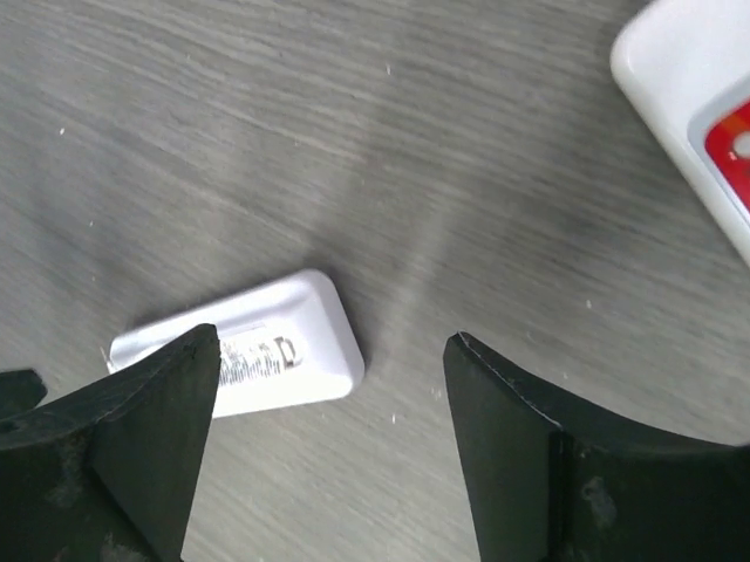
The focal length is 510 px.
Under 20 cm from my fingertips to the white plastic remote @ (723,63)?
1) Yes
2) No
1
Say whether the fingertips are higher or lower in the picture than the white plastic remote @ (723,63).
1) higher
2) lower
2
